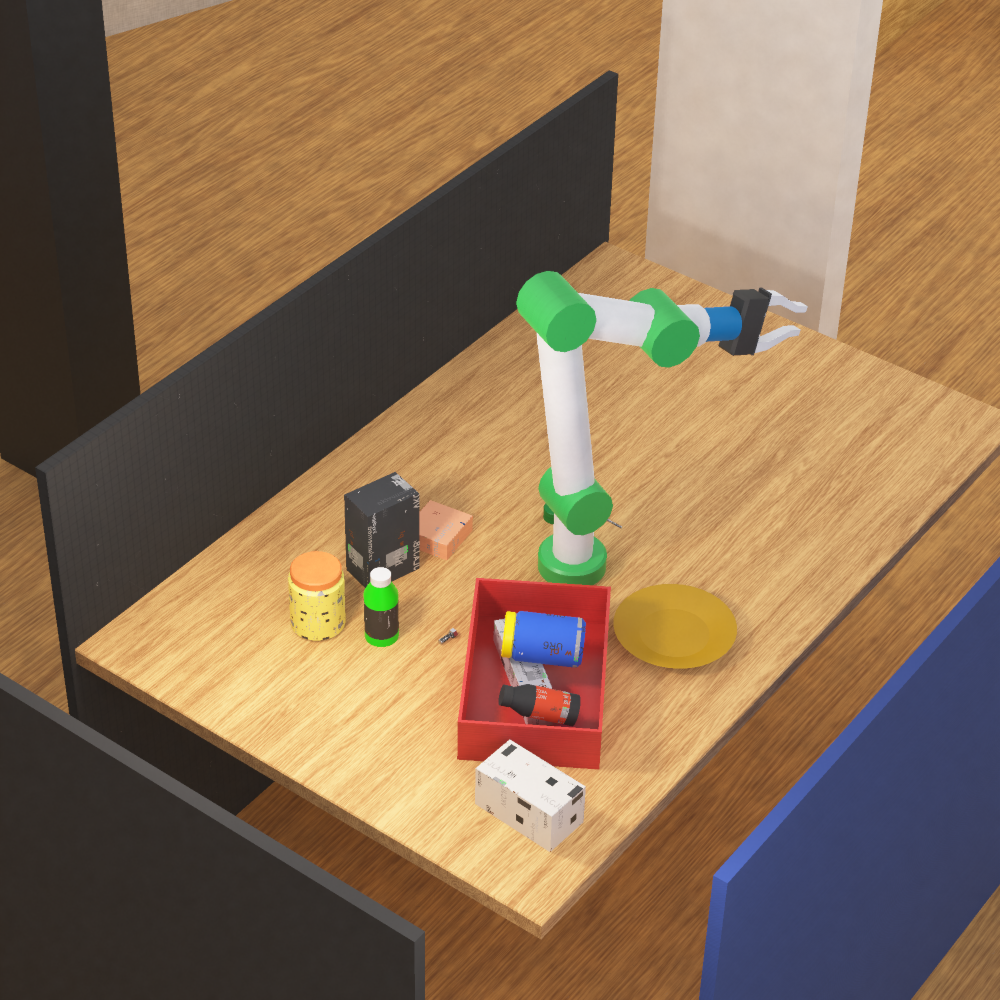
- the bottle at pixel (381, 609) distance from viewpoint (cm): 346
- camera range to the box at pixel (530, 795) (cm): 319
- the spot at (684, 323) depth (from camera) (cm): 334
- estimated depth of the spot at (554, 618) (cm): 340
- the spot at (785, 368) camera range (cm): 405
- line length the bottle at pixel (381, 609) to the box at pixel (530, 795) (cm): 42
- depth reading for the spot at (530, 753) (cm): 325
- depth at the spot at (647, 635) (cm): 353
